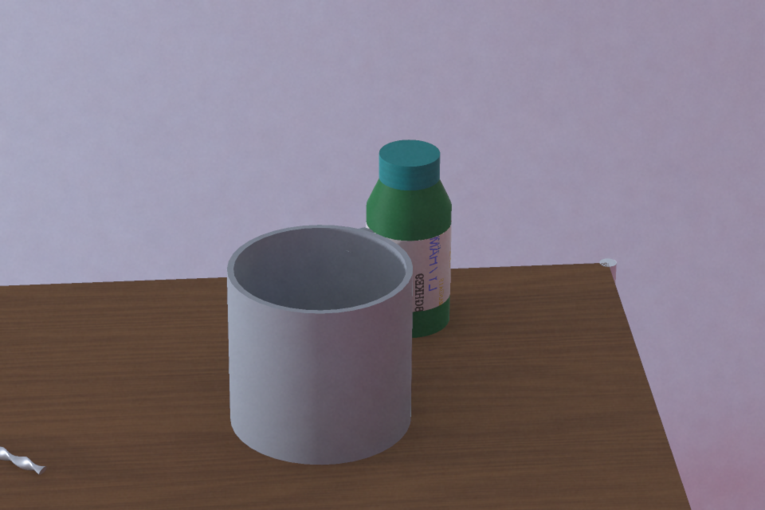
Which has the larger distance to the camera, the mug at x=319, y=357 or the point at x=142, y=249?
the point at x=142, y=249

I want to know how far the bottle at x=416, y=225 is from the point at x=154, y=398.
0.5 feet

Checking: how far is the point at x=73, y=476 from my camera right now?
4.3 feet

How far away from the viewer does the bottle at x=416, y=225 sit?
4.5 feet

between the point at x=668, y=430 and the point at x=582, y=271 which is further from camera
the point at x=668, y=430

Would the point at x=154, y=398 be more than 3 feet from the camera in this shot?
yes

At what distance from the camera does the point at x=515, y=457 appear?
4.3 feet

